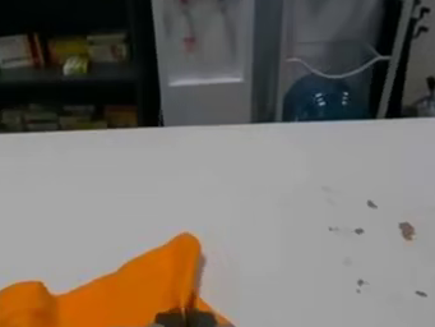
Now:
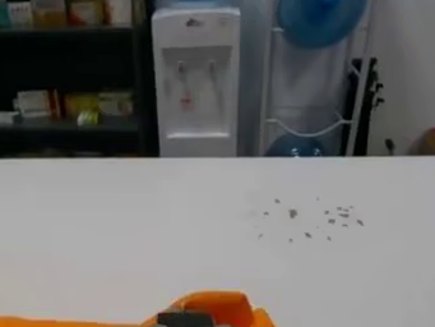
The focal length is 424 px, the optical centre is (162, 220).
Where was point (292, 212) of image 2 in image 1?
[409, 231]
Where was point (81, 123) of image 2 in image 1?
[67, 72]
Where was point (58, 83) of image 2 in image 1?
[39, 23]
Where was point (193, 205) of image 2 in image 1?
[230, 218]
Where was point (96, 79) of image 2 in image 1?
[83, 19]
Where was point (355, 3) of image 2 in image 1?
out of view
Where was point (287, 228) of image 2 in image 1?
[411, 267]
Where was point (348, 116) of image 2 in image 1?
[386, 51]
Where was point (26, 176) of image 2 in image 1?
out of view
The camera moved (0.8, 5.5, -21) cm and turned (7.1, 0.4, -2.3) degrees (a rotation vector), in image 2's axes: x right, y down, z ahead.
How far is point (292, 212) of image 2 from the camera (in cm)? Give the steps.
Same point in image 1: (409, 231)
Lens distortion: small
Without the rotation = (409, 231) rotated by (-7.1, -0.4, 2.3) degrees = (406, 294)
Disparity in x = 406 - 292 = 114 px
Pixels from centre = 406 - 162 = 244 px
Depth = (focal length * move right - pixels from centre * move ahead) / disparity = (424 * 0.8 - 244 * (-21)) / 114 = (339.2 - (-5124)) / 114 = 5463.2 / 114 = 47.9 cm
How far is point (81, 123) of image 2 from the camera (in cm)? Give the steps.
Same point in image 1: (67, 72)
Lens distortion: small
Without the rotation = (67, 72) rotated by (-7.1, -0.4, 2.3) degrees = (72, 125)
Disparity in x = 72 - 81 = -9 px, too small to triangulate
Depth by eye ≈ 173.4 cm
